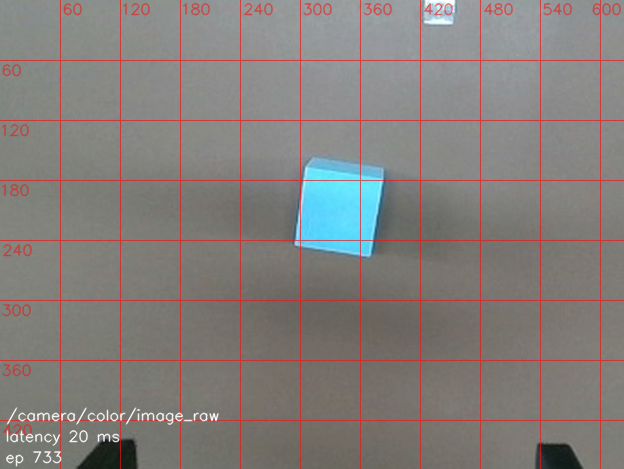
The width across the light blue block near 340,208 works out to 6.4 centimetres.
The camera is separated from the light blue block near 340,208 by 51.7 centimetres.
